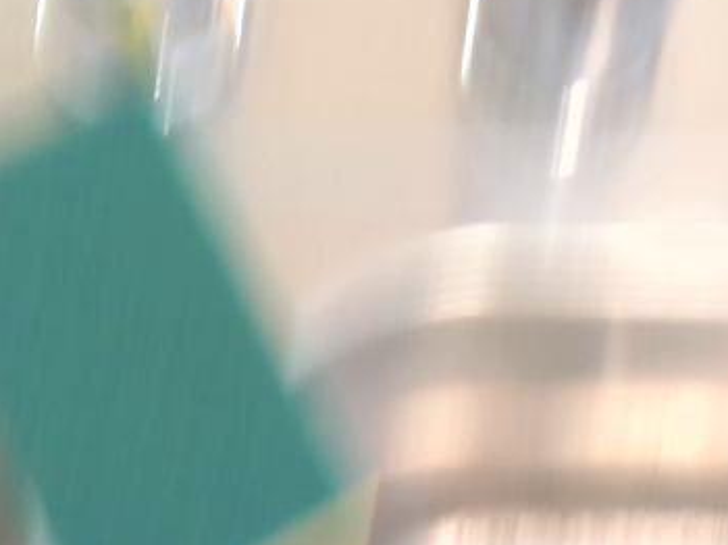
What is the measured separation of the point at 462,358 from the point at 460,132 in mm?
79

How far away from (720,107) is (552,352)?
0.103 m

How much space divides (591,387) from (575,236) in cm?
5.7

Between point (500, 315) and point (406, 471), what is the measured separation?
6.9 centimetres

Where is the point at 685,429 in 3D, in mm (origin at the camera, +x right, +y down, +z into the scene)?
(116, 57, 449)

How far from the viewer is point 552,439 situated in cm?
44.5

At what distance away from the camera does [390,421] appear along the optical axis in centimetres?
44.7

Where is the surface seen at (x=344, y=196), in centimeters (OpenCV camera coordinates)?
(-0.7, -2.5, 41.7)

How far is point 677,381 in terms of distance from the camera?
438 millimetres

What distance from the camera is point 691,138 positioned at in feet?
1.413

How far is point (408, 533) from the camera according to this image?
0.457 meters

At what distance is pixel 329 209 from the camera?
416mm

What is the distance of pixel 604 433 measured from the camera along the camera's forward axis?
17.57 inches

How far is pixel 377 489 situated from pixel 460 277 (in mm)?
87

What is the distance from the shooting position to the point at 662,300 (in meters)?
0.435

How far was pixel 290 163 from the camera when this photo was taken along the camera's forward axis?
0.417 metres

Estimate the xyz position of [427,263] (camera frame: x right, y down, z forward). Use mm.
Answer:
(21, -3, 420)
